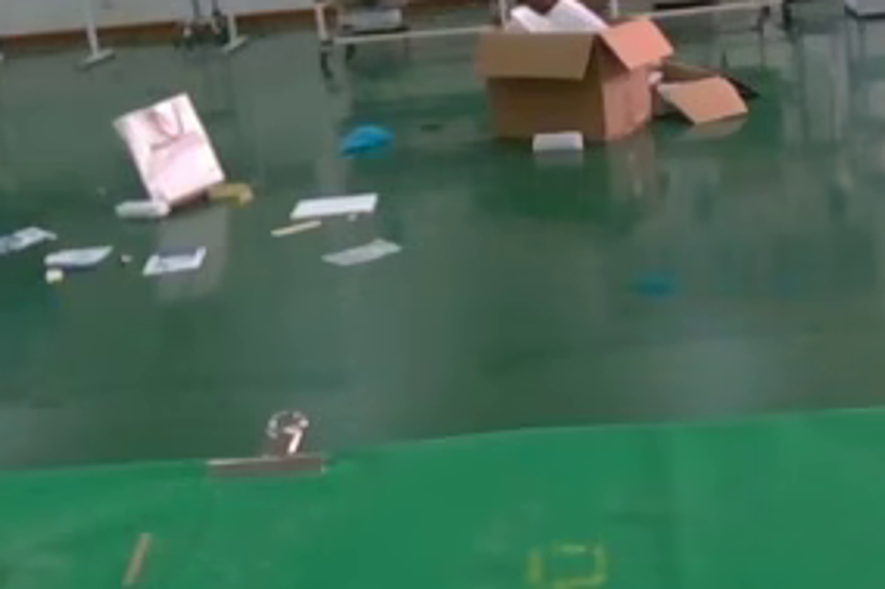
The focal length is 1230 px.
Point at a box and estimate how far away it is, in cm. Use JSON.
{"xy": [553, 82], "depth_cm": 441.4}
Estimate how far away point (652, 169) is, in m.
4.23
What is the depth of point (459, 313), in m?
3.11
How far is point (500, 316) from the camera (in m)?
3.07
